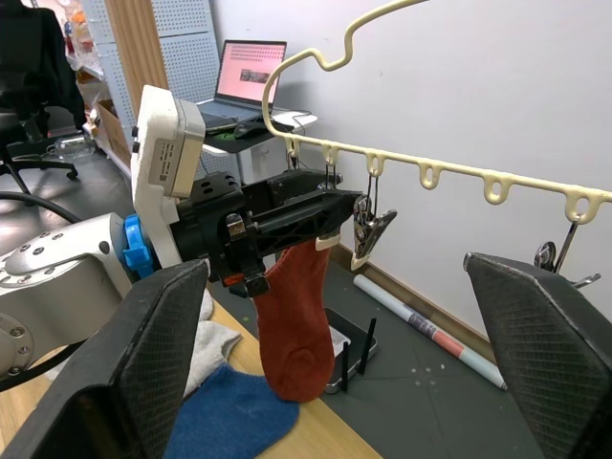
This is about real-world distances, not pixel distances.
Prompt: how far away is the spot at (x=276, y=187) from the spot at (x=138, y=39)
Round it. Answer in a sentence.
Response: Going straight from the spot at (x=138, y=39) to the spot at (x=276, y=187) covers 0.31 metres.

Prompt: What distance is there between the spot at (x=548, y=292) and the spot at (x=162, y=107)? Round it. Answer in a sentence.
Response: A straight line from the spot at (x=548, y=292) to the spot at (x=162, y=107) would be 0.15 metres long.

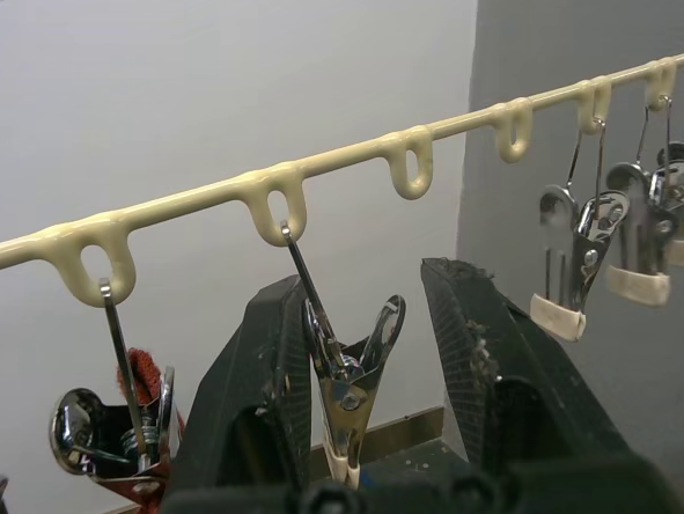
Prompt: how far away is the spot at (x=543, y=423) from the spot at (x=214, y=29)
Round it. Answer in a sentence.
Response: Going straight from the spot at (x=214, y=29) to the spot at (x=543, y=423) covers 0.69 metres.

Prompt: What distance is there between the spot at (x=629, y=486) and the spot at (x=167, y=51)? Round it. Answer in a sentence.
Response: A straight line from the spot at (x=629, y=486) to the spot at (x=167, y=51) would be 0.69 metres long.

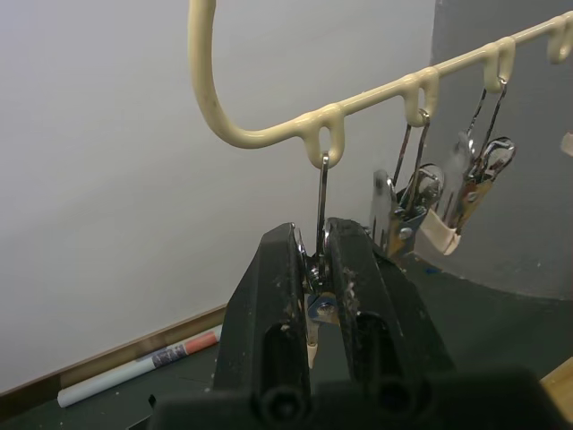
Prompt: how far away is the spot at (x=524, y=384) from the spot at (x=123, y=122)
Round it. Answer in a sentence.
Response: Going straight from the spot at (x=123, y=122) to the spot at (x=524, y=384) covers 0.65 metres.

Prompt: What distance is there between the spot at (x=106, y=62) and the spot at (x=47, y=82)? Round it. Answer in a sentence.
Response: A straight line from the spot at (x=106, y=62) to the spot at (x=47, y=82) would be 0.09 metres long.

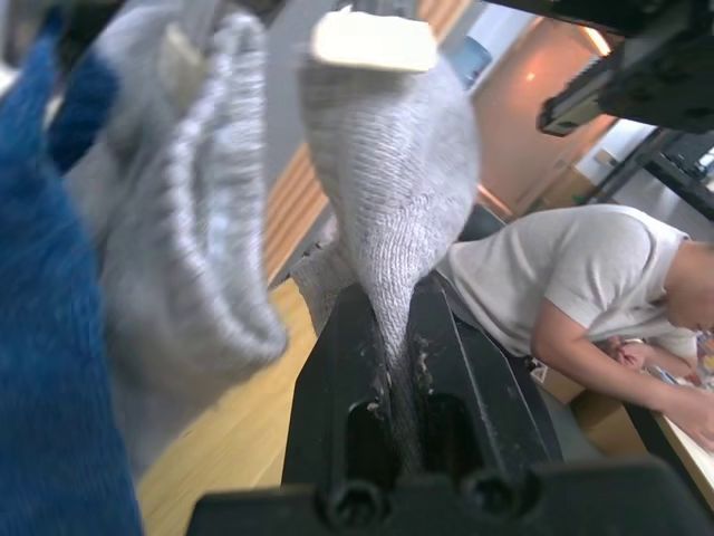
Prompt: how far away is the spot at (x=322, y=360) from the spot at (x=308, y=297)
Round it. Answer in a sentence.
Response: Going straight from the spot at (x=308, y=297) to the spot at (x=322, y=360) covers 0.04 metres.

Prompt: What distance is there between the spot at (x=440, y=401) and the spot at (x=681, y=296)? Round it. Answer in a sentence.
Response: A straight line from the spot at (x=440, y=401) to the spot at (x=681, y=296) would be 1.00 metres long.

